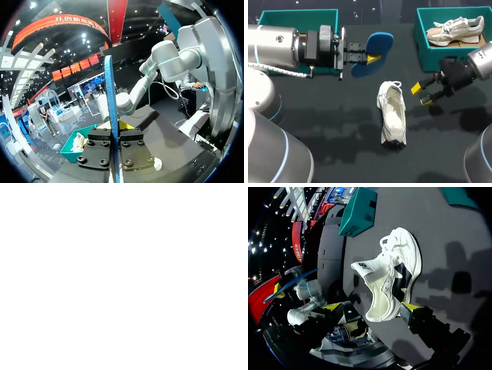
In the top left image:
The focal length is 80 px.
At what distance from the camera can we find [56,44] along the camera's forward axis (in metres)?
3.437

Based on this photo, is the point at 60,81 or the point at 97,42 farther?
the point at 60,81

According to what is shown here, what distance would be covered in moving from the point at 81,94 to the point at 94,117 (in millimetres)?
2993

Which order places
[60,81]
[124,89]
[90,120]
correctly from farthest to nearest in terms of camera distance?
[60,81]
[90,120]
[124,89]

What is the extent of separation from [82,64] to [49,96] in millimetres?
3722

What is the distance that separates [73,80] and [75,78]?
308mm

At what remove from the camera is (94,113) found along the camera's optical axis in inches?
161.63

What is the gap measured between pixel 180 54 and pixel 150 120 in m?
0.602

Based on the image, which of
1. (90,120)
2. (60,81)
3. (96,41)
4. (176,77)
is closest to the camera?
(176,77)

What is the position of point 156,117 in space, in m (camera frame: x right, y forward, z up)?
(0.356, 0.664, -0.249)

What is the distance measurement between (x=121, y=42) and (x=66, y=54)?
4.547 m

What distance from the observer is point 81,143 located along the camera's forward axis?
571mm

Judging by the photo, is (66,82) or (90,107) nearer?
(90,107)

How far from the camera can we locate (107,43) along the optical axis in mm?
5241

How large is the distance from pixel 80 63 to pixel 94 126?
6.642 meters

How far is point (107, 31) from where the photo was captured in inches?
172.89

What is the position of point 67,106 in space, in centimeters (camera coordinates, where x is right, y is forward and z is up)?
(-359.3, 476.9, -107.0)

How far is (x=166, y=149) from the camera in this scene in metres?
0.315

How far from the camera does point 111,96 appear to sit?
86 millimetres

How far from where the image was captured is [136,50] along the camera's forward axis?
7.253 feet

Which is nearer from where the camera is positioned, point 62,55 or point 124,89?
point 124,89

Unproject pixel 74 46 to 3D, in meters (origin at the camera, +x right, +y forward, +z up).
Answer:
(-3.270, 4.619, 3.282)

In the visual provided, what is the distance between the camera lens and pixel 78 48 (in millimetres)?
5054
